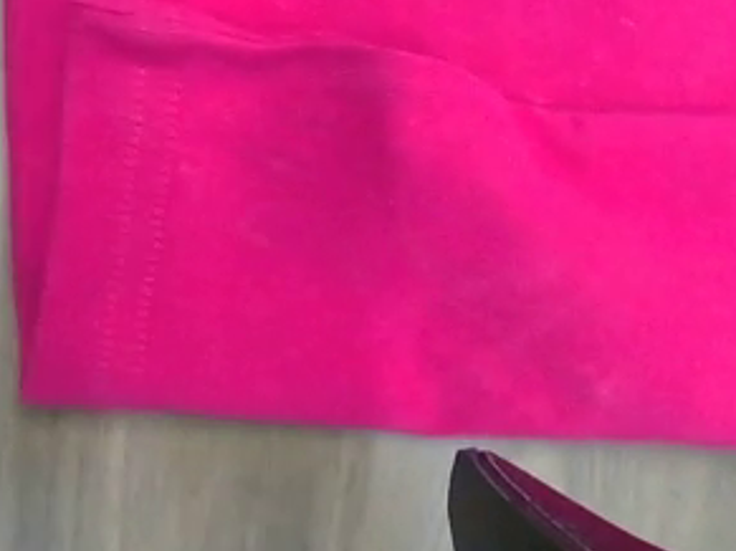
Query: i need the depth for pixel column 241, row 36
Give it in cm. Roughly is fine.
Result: 20 centimeters
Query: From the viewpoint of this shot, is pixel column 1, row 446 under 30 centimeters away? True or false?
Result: true
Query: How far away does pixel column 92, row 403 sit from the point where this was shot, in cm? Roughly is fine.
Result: 21 centimeters
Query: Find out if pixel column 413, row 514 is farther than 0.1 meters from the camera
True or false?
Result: true
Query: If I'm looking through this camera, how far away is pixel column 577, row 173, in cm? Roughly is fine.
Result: 22 centimeters
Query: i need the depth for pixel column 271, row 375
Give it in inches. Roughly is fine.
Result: 8 inches
